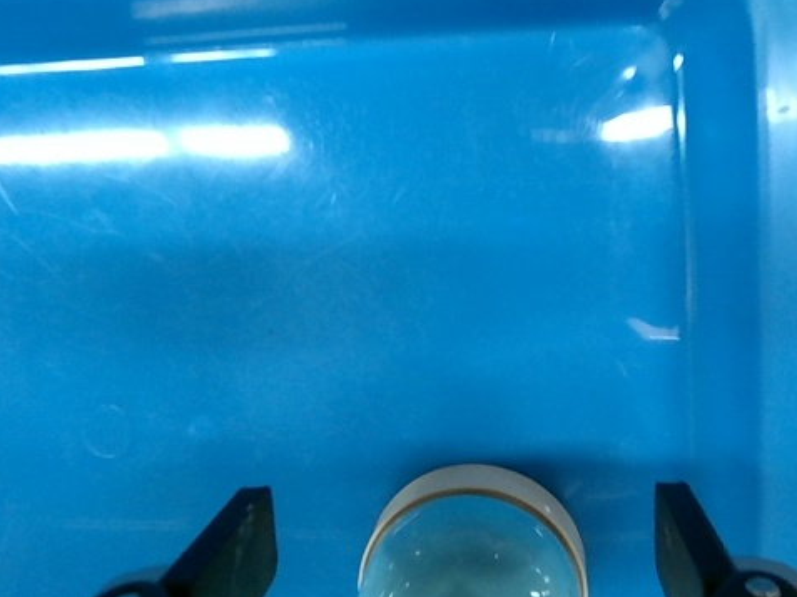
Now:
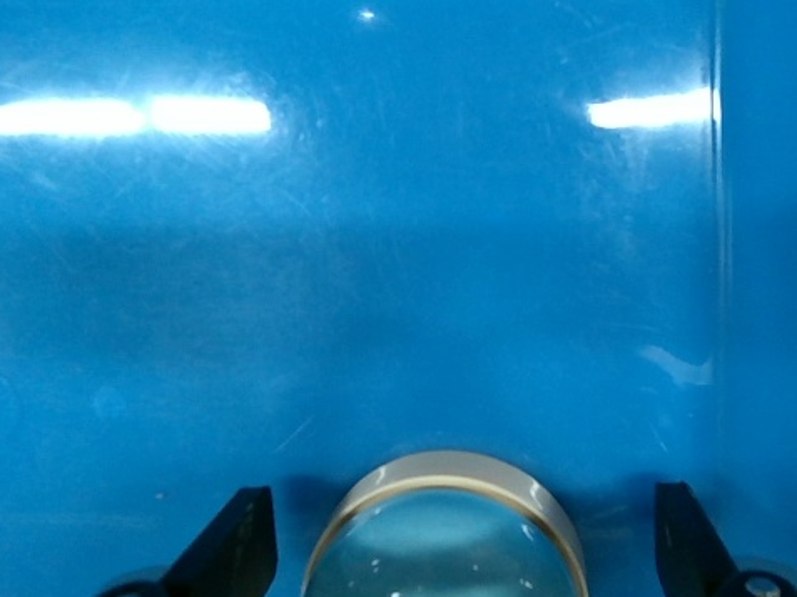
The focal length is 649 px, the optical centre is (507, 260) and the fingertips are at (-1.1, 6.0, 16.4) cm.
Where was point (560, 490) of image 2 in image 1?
[557, 466]
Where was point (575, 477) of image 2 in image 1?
[570, 452]
